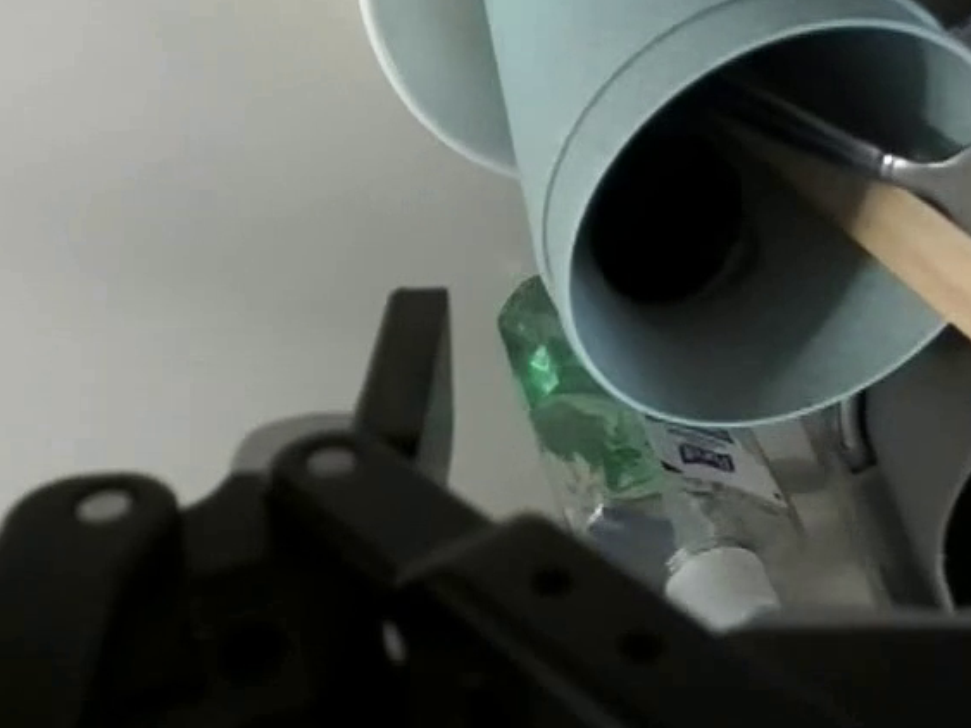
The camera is three hundred eight millimetres above the countertop.
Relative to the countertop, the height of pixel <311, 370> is zero millimetres.
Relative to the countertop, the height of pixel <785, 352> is one hundred forty-four millimetres.
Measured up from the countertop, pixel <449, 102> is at twenty-nine millimetres.
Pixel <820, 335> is one hundred forty-four millimetres above the countertop.
